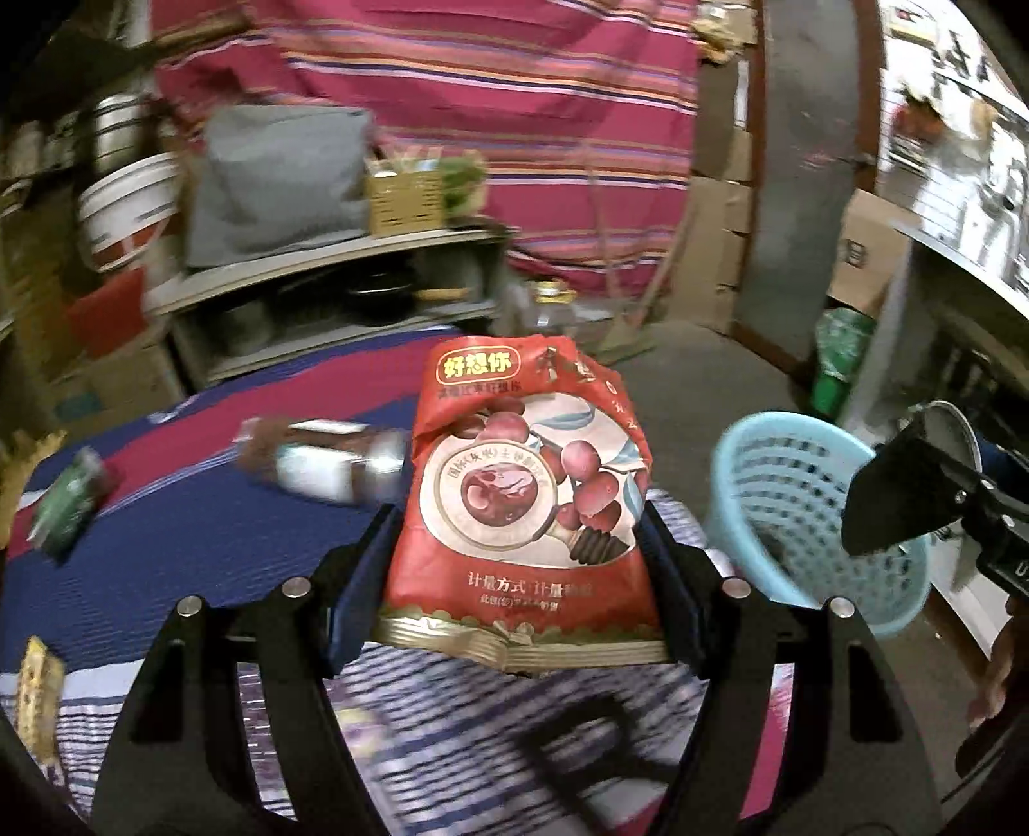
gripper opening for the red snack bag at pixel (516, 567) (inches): 2.5
